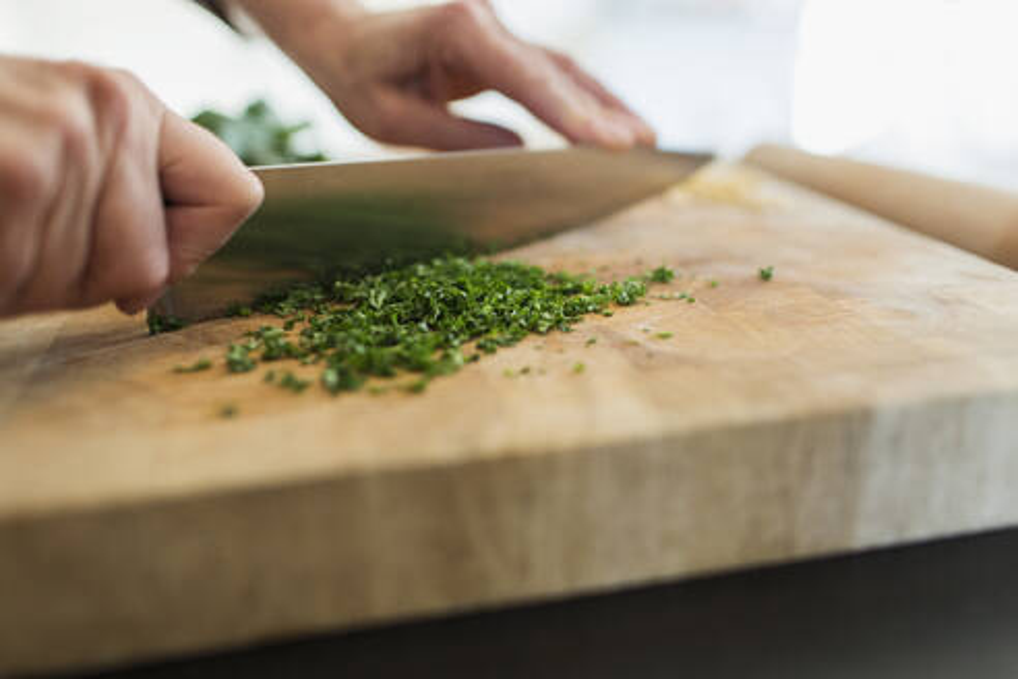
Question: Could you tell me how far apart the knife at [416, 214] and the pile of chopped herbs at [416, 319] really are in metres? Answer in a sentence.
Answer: The straight-line distance between the knife at [416, 214] and the pile of chopped herbs at [416, 319] is 0.075 m.

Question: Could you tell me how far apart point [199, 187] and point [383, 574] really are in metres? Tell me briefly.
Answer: The straight-line distance between point [199, 187] and point [383, 574] is 0.097 m.

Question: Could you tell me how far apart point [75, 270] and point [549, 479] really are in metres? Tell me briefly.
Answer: The straight-line distance between point [75, 270] and point [549, 479] is 0.109 m.

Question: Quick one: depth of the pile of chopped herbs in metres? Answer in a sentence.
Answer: By my estimate, the pile of chopped herbs is 0.256 m from the camera.

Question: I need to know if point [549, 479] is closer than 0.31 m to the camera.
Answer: Yep.

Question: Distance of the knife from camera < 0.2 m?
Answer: Nope.

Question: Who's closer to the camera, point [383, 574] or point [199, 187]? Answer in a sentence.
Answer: Comparing how far point [383, 574] and point [199, 187] are from the camera, the nearer is point [383, 574].

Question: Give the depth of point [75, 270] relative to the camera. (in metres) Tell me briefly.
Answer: Point [75, 270] lies at roughly 0.209 m from the camera.

